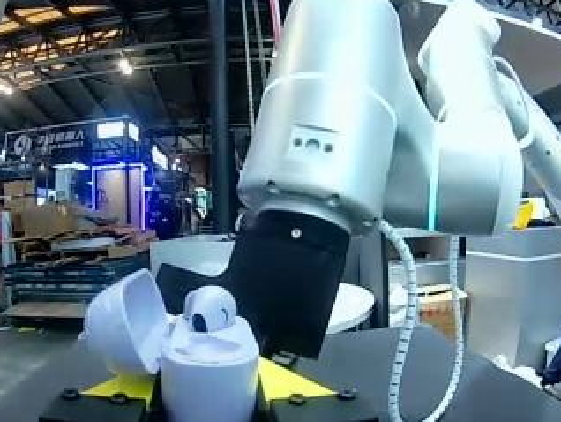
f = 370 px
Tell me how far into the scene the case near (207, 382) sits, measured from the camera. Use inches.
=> 3.2
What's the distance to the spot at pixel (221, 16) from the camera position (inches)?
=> 104.5
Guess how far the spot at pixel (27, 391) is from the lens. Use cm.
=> 35.3
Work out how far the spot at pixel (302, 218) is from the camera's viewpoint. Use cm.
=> 20.8
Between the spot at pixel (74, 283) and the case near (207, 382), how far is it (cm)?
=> 302.5
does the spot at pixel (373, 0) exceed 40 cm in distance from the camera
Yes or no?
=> no
